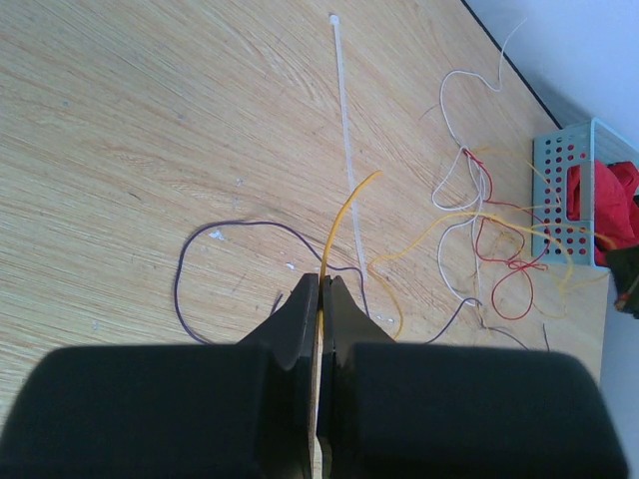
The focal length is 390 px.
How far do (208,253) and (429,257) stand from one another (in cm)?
25.3

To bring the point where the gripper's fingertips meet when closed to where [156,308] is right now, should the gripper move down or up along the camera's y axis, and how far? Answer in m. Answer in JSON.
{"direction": "down", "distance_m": 0.026}

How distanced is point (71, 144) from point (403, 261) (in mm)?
301

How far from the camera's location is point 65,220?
8.72 inches

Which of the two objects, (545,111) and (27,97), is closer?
(27,97)

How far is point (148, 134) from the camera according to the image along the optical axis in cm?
25.0

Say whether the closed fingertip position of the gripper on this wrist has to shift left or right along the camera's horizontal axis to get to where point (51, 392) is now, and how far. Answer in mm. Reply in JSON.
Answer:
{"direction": "left", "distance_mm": 16}

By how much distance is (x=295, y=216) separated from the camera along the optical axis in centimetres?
32.0

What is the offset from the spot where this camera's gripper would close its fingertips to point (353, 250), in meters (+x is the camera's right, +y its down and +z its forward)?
(0.037, -0.008, 0.210)

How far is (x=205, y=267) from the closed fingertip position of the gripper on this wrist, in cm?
14.3

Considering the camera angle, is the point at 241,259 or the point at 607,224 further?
the point at 607,224

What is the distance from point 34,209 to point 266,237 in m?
0.147

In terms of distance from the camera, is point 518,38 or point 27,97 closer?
point 27,97

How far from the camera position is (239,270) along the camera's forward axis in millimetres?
288

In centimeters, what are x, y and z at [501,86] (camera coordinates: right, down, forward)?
(25.0, -21.2, 53.4)

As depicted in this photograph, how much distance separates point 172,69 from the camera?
0.260 m

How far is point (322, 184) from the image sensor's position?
338 mm

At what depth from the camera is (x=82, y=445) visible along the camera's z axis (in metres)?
0.029

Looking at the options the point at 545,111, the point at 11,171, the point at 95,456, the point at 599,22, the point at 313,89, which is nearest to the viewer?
the point at 95,456

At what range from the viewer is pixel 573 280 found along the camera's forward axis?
0.680 meters

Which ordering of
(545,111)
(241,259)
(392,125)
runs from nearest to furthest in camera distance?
(241,259) → (392,125) → (545,111)

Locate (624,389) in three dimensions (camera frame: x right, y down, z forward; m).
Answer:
(0.605, 0.297, 0.768)

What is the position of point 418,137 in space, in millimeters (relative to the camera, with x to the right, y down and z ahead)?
(107, -112, 422)

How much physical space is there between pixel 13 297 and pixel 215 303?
114 mm

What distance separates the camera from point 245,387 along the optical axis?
32 mm

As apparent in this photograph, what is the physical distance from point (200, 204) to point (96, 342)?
0.352ft

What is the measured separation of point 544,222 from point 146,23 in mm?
556
